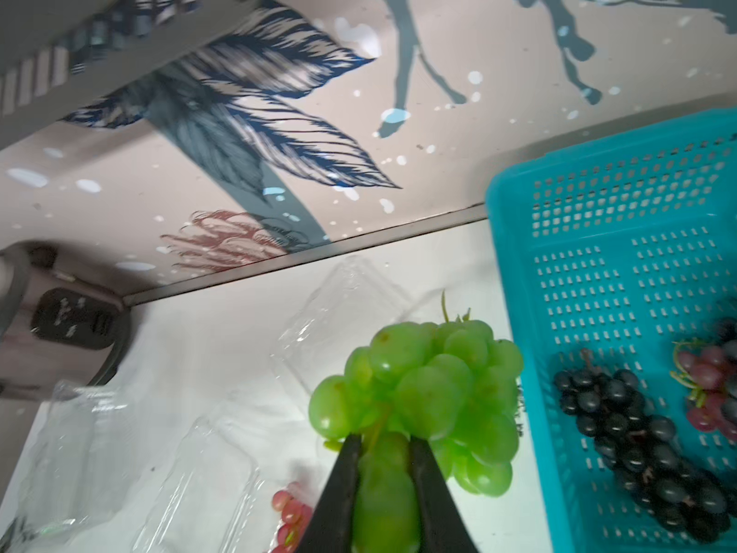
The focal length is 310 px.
Question: What depth would a depth sensor at the camera report for point (347, 178), in cm? Tell me briefly.
Answer: That's 41.6 cm.

Question: Which has the larger depth value, point (559, 65) or point (424, 250)? Tell me briefly.
Answer: Point (424, 250).

Question: What depth does the camera see point (607, 201) at, in cm? Tell me briefly.
Answer: Roughly 31.1 cm from the viewpoint.

Question: Between point (586, 162) and point (406, 445), which is further from where the shot was taken? Tell me briefly.
Answer: It's point (586, 162).

Question: In three-dimensional space, how far apart are point (406, 445) and point (424, 250), in cm? Tell me briefly.
Answer: roughly 35.7 cm

Question: Looking at this photo, what's the depth of point (679, 230), in cm? Tell me briefly.
Answer: 31.3 cm or so.

